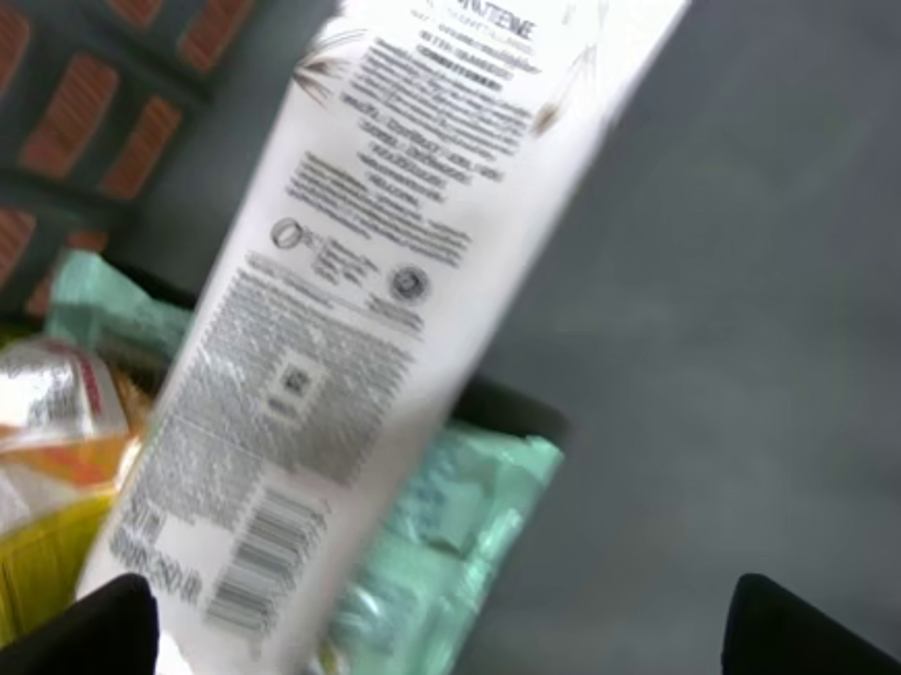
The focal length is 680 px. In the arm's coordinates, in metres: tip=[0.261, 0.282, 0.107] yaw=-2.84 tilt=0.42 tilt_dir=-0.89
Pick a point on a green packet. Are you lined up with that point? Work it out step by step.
Green packet: pixel (415, 593)
Where the gripper would land: (472, 494)
Error right in the image ≈ -0.013 m
Error up in the image ≈ -0.024 m
Image right, in the arm's axes = (cos(yaw), sin(yaw)) = (cos(-2.84), sin(-2.84)) = (-0.955, -0.297)
Image up, in the arm's axes = (-sin(yaw), cos(yaw)) = (0.297, -0.955)
Move = error right × image right + error up × image up = -0.013 × (-0.955, -0.297) + (-0.024) × (0.297, -0.955) = (0.005, 0.027) m
Goal = tip + move = (0.261, 0.282) + (0.005, 0.027) = (0.266, 0.309) m
Length of the move = √(0.005² + 0.027²) = 0.027 m
Lined up (within 0.02 m)? 0.027 ≥ 0.02, so no
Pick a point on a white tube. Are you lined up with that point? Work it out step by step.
White tube: pixel (456, 100)
Where the gripper would land: (472, 494)
Error right in the image ≈ -0.002 m
Error up in the image ≈ 0.087 m
Image right, in the arm's axes = (cos(yaw), sin(yaw)) = (cos(-2.84), sin(-2.84)) = (-0.955, -0.297)
Image up, in the arm's axes = (-sin(yaw), cos(yaw)) = (0.297, -0.955)
Move = error right × image right + error up × image up = -0.002 × (-0.955, -0.297) + 0.087 × (0.297, -0.955) = (0.028, -0.082) m
Goal = tip + move = (0.261, 0.282) + (0.028, -0.082) = (0.289, 0.200) m
Length of the move = √(0.028² + (-0.082)²) = 0.087 m
Lined up (within 0.02 m)? 0.087 ≥ 0.02, so no
